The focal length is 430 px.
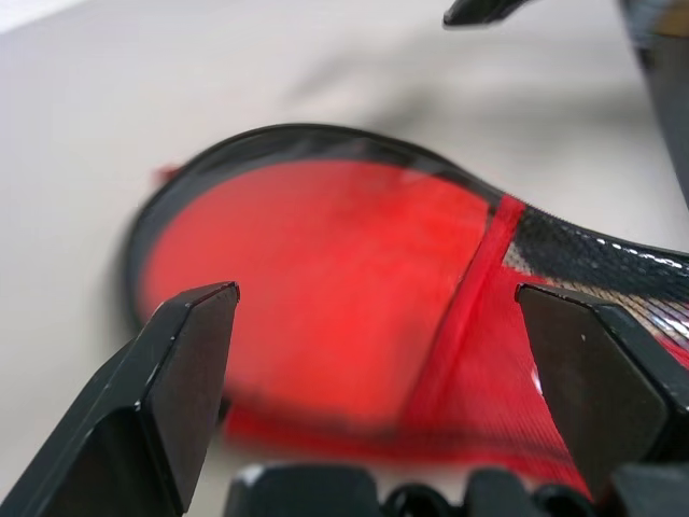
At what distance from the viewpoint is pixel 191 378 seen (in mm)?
72

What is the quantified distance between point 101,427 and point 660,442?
0.08 metres

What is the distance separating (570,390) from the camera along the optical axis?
81mm

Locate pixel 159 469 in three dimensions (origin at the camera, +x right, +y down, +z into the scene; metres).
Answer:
(-0.028, 0.032, 0.062)

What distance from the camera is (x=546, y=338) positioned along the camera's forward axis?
0.09m

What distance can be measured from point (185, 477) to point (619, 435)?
0.07 m

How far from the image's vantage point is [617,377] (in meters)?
0.07

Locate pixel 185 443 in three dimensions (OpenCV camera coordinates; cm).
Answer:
(-2.7, 3.0, 6.8)

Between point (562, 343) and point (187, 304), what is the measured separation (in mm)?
73

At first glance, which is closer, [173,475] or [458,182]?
[173,475]

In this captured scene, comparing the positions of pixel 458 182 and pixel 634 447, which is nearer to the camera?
pixel 634 447

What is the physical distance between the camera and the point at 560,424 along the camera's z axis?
84 mm

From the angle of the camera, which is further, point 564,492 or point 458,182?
point 458,182

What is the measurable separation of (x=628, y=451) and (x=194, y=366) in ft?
0.23

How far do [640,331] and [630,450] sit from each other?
1.9 centimetres

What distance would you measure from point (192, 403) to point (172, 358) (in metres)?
0.01

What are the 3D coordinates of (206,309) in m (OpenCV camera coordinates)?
(-0.028, 0.010, 0.082)

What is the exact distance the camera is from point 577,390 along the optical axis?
79 mm

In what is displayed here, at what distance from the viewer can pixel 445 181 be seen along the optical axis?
0.23 meters

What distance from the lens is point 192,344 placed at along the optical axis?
7.3 cm

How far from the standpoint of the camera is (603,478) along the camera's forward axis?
0.228 ft
